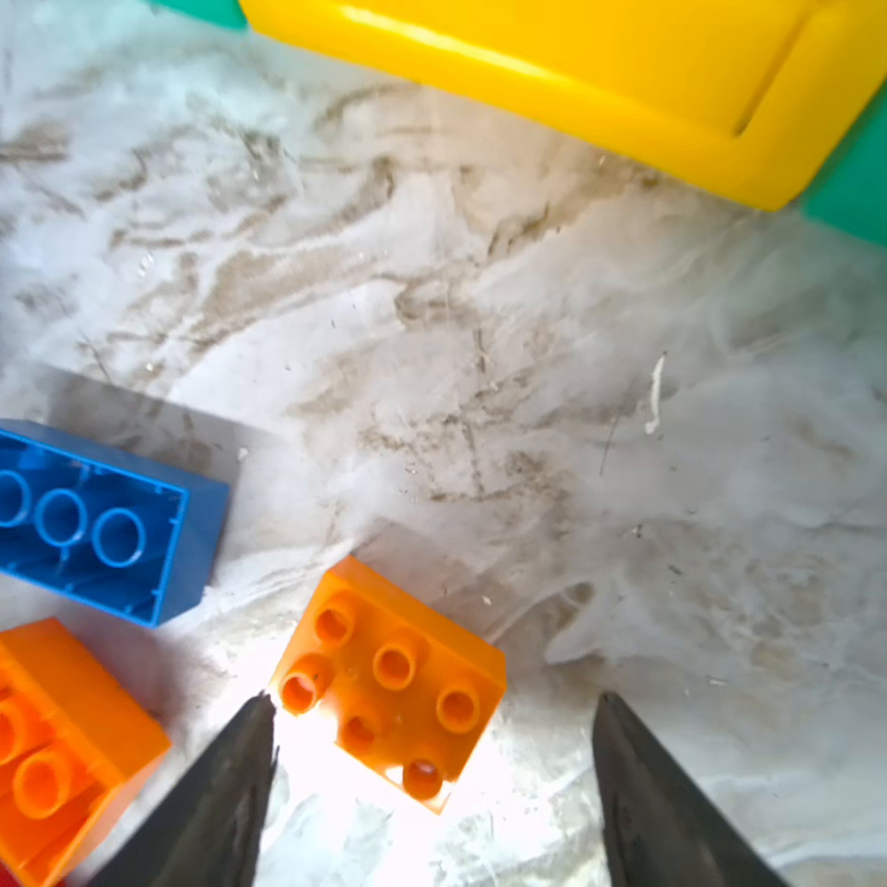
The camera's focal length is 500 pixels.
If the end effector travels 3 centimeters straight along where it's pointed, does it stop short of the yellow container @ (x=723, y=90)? yes
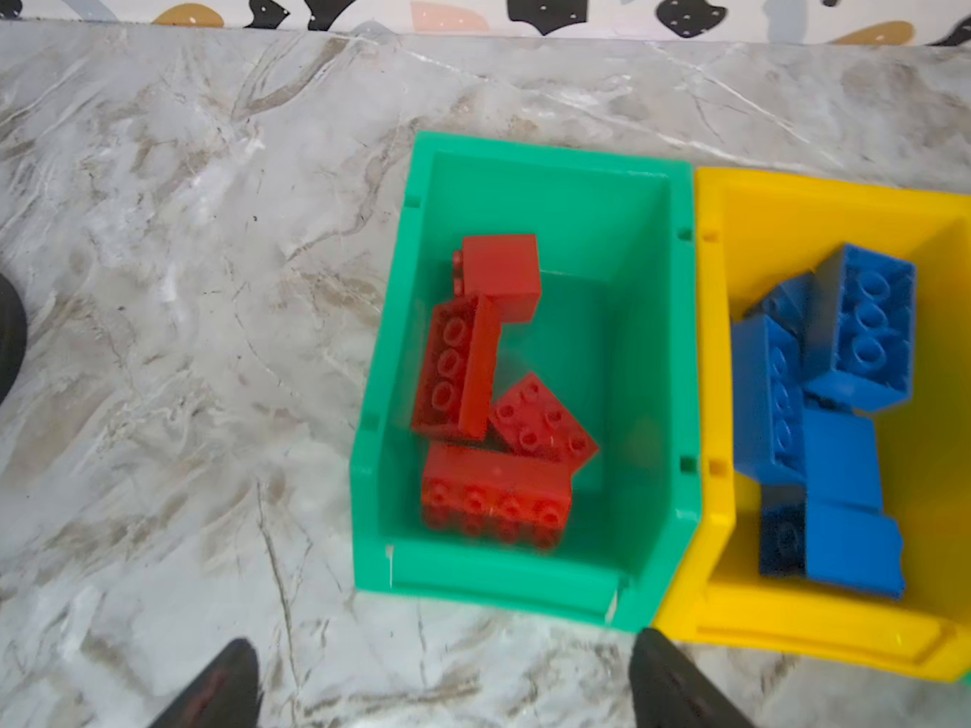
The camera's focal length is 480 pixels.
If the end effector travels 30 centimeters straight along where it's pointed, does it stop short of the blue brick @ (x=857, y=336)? no
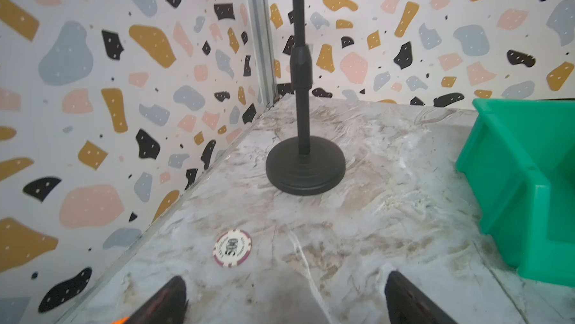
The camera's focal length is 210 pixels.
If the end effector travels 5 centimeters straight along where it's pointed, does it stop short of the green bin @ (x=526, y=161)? yes
